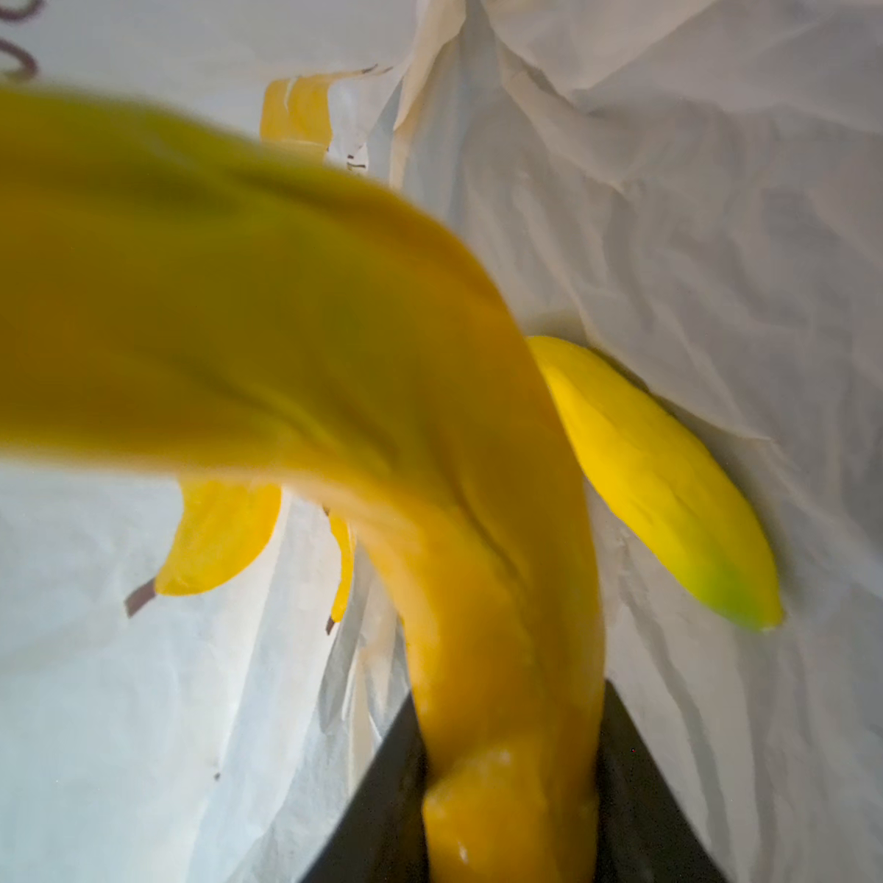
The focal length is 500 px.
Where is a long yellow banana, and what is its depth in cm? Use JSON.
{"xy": [661, 483], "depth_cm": 15.2}
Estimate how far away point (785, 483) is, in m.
0.137
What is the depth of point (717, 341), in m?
0.151
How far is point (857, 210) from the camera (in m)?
0.117
